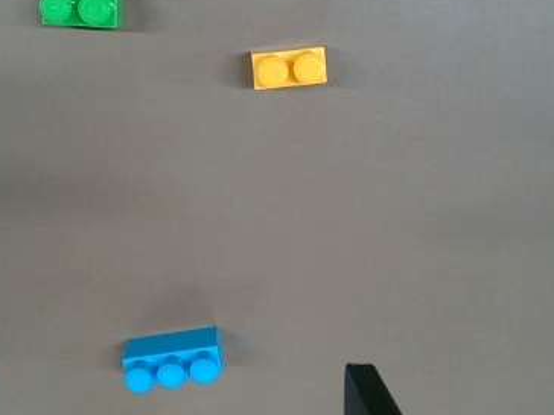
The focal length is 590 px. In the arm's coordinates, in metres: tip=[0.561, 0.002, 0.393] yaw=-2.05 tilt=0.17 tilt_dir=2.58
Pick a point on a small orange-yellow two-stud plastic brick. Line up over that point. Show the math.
Small orange-yellow two-stud plastic brick: at (294, 67)
Where the gripper would land: (204, 111)
Gap right in the picture ~ 0.078 m
Gap up in the picture ~ 0.044 m
Picture right, in the arm's axes = (cos(yaw), sin(yaw)) = (cos(-2.05), sin(-2.05)) = (-0.461, -0.887)
Picture up, in the arm's axes = (-sin(yaw), cos(yaw)) = (0.887, -0.461)
Move = gap right * picture right + gap up * picture up = 0.078 * (-0.461, -0.887) + 0.044 * (0.887, -0.461) = (0.003, -0.089) m
Goal = tip + move = (0.561, 0.002) + (0.003, -0.089) = (0.564, -0.087) m
Length of the move = sqrt(0.003**2 + (-0.089)**2) = 0.089 m
Already lined up (within 0.02 m)? 0.089 >= 0.02, so no
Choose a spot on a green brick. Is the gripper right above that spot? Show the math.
Green brick: at (75, 6)
Where the gripper would land: (204, 111)
Gap right in the picture ~ -0.103 m
Gap up in the picture ~ 0.098 m
Picture right, in the arm's axes = (cos(yaw), sin(yaw)) = (cos(-2.05), sin(-2.05)) = (-0.461, -0.887)
Picture up, in the arm's axes = (-sin(yaw), cos(yaw)) = (0.887, -0.461)
Move = gap right * picture right + gap up * picture up = -0.103 * (-0.461, -0.887) + 0.098 * (0.887, -0.461) = (0.134, 0.046) m
Goal = tip + move = (0.561, 0.002) + (0.134, 0.046) = (0.695, 0.048) m
Length of the move = sqrt(0.134**2 + 0.046**2) = 0.142 m
Lined up (within 0.02 m)? 0.142 >= 0.02, so no
